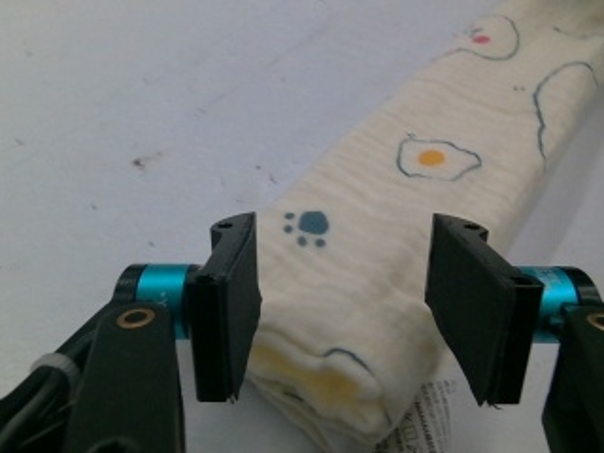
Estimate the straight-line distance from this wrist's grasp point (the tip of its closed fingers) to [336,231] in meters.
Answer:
0.010

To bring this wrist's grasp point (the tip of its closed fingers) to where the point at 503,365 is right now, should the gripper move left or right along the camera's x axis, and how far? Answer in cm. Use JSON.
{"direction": "right", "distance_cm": 2.5}

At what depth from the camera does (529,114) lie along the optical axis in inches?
6.62

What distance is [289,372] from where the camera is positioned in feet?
0.302

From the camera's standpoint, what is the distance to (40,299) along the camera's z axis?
14.2 centimetres

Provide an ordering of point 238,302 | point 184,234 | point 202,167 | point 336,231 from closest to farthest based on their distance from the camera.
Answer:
point 238,302 → point 336,231 → point 184,234 → point 202,167

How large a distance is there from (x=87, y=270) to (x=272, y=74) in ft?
0.441

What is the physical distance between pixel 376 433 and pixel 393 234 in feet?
0.179

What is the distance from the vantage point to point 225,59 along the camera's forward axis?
224 millimetres

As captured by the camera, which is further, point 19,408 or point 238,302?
point 238,302

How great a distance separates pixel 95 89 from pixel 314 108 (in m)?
0.112

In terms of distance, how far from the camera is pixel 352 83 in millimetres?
214

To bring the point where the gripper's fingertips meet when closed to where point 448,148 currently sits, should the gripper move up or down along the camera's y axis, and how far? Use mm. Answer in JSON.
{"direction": "up", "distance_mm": 38}

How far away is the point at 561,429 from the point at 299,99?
0.176m

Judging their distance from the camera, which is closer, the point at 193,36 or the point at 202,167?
the point at 202,167

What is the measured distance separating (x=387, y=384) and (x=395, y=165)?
0.085 m

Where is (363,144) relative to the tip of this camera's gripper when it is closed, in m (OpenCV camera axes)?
(0.014, -0.040, 0.047)

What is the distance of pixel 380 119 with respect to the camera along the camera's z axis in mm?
168

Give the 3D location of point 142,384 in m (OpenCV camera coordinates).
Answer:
(-0.021, 0.020, 0.053)

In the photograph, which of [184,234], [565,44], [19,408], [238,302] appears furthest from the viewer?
[565,44]

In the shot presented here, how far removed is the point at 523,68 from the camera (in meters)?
0.189

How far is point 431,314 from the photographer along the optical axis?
0.099 metres

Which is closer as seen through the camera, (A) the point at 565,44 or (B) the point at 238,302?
(B) the point at 238,302

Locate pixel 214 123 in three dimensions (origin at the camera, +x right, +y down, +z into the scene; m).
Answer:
(-0.042, -0.049, 0.194)

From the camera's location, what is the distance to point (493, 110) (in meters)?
0.172

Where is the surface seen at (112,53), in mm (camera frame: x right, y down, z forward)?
(-105, -96, 226)
